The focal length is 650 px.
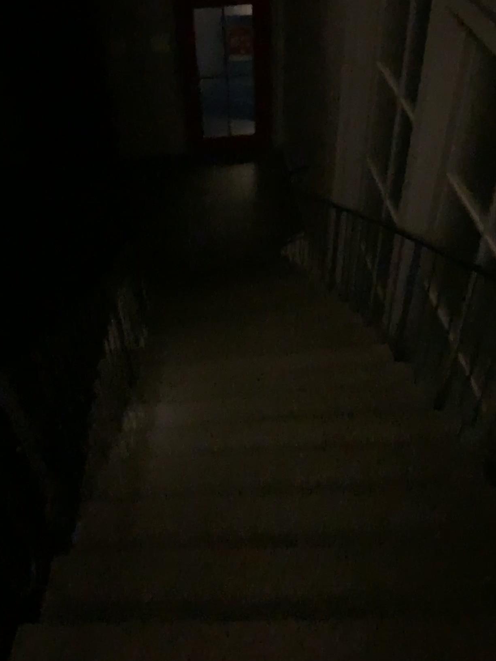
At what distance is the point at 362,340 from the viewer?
174 inches

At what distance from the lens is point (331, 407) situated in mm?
3411

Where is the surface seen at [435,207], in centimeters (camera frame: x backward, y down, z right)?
(-396, -75, 114)

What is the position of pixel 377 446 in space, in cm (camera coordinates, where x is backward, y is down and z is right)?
(-293, 52, 58)

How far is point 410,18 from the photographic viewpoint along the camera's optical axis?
13.7ft

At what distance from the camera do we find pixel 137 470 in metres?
2.80

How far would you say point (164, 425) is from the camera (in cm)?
329

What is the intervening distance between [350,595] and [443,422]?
1.28m

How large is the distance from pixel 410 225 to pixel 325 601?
2767 millimetres

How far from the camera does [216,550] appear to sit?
223 centimetres

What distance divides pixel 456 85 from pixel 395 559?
263cm

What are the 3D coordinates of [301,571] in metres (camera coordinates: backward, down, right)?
(-2.12, 0.77, 0.17)

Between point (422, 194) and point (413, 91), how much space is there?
2.70 feet

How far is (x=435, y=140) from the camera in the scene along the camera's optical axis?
383 centimetres

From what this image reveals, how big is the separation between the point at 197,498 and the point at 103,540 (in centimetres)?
41

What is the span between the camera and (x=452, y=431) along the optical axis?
9.76ft

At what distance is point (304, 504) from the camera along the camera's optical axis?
250 centimetres

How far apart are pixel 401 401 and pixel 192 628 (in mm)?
1867
